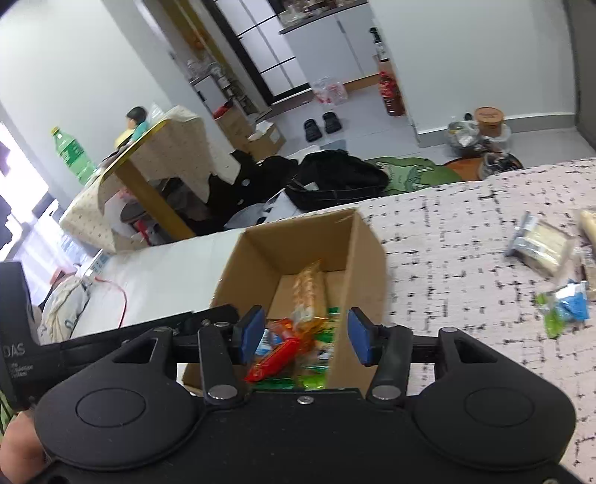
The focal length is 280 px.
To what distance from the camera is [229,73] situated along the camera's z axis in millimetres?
2564

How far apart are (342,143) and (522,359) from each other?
1.569m

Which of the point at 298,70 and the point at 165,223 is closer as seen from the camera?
the point at 165,223

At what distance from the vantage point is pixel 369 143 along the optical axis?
1.455m

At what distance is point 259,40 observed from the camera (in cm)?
235.0

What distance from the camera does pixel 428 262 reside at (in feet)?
1.021

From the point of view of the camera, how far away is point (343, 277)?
346mm

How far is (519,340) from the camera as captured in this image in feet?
0.641

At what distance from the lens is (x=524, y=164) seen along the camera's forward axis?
86.7 centimetres

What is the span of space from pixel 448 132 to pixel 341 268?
1.010 m

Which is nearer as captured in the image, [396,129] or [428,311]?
[428,311]

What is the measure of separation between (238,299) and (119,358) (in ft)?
0.843

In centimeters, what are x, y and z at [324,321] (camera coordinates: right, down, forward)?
(2.0, 7.9, 28.2)

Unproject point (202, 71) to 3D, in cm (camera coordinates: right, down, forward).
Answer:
(-108.1, -182.3, 235.9)

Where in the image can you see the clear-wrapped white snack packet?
(539, 245)

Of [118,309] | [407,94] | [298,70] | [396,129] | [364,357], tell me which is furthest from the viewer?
[298,70]

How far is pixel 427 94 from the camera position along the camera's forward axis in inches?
41.82

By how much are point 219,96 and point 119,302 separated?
2545 mm
